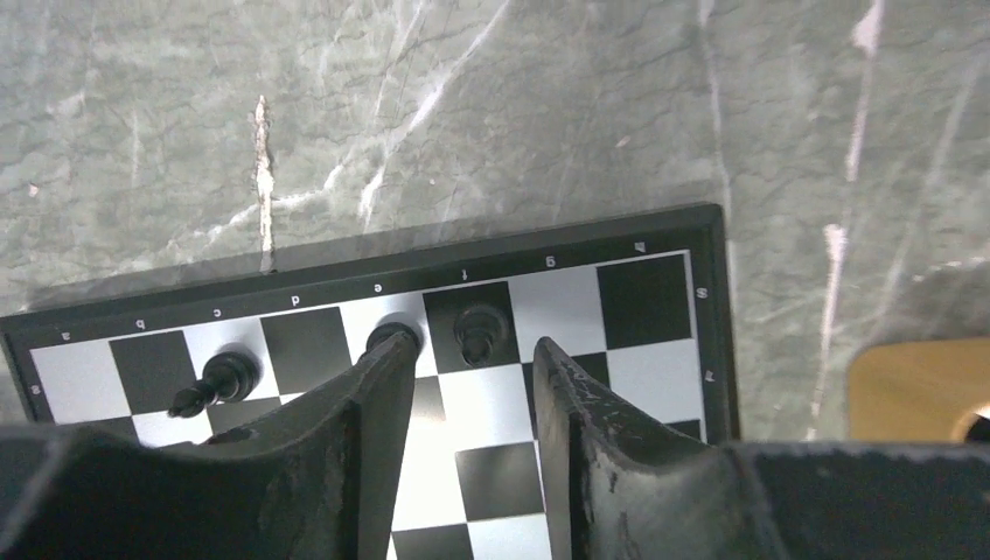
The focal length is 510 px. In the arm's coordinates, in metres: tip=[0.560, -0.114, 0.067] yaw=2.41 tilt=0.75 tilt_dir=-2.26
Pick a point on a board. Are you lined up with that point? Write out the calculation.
Board: at (613, 286)
Going straight down, the gripper lands at: (481, 317)
Gap right in the image ≈ 0.047 m
Gap up in the image ≈ 0.012 m
Image right, in the arm's axes = (cos(yaw), sin(yaw)) = (cos(2.41), sin(2.41)) = (-0.744, 0.668)
Image up, in the arm's axes = (-sin(yaw), cos(yaw)) = (-0.668, -0.744)
Move = gap right × image right + gap up × image up = 0.047 × (-0.744, 0.668) + 0.012 × (-0.668, -0.744) = (-0.043, 0.022) m
Goal = tip + move = (0.560, -0.114) + (-0.043, 0.022) = (0.517, -0.092) m
Length of the move = √((-0.043)² + 0.022²) = 0.048 m
Lined up (within 0.02 m)? 0.048 ≥ 0.02, so no
